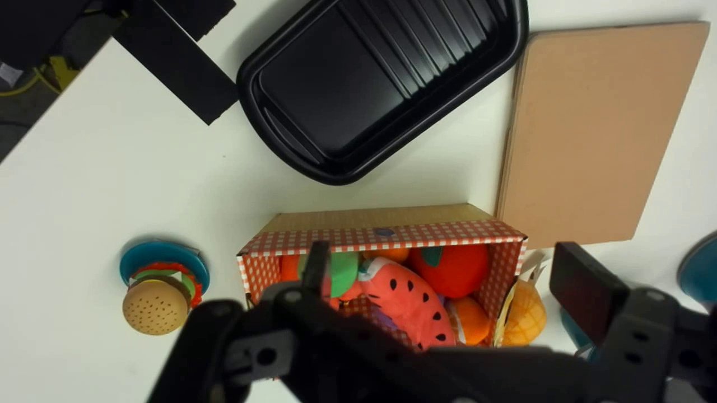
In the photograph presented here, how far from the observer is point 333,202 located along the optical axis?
461 mm

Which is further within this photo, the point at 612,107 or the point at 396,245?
the point at 612,107

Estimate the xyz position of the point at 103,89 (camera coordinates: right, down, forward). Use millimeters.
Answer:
(-235, -106, 378)

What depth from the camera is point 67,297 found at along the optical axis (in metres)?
0.500

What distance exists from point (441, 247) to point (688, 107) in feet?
1.020

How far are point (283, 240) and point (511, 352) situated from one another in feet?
1.004

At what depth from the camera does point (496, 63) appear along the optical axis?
1.194ft

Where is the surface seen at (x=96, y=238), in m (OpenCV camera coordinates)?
(-0.295, 0.039, 0.461)

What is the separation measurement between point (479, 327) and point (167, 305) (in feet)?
1.115

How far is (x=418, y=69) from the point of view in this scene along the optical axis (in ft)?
1.289

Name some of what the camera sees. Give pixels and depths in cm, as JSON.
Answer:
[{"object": "green leaf", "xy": [432, 257], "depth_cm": 41.6}, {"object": "watermelon slice", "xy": [411, 303], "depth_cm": 40.2}, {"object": "toy burger", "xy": [156, 307], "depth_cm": 43.8}]

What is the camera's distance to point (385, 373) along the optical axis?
0.081m

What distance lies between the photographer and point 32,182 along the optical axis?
0.419 meters

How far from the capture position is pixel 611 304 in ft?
0.398

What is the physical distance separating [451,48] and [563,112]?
5.49 inches

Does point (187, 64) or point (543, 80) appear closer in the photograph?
point (187, 64)

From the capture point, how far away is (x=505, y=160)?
0.448 meters

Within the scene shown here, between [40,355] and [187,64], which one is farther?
[40,355]
